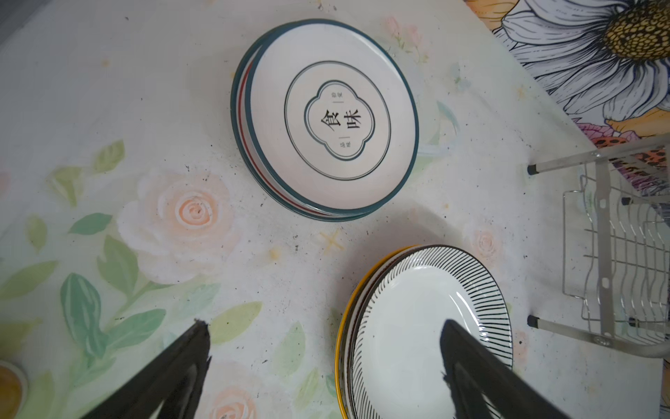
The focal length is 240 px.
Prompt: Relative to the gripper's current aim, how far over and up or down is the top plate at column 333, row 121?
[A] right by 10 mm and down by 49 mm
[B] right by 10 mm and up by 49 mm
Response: [B] right by 10 mm and up by 49 mm

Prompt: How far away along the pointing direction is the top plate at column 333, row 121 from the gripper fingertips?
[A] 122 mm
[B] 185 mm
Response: [B] 185 mm

